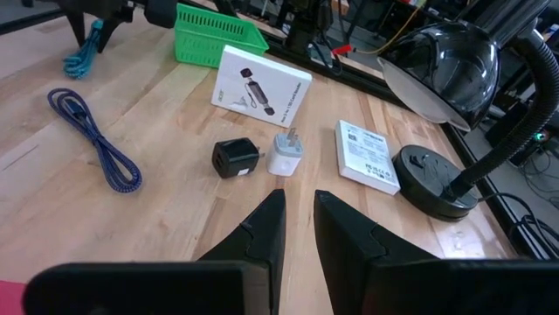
How do the point at (433,28) and the point at (138,99) compare, which is closer to the camera? point at (433,28)
Depth-wise, which is further back, the point at (251,284) or the point at (536,112)? point at (536,112)
Would you say the point at (296,206) is behind the point at (533,185), depth-wise, from the camera's view? Write 1 for yes and 0 for no. 0
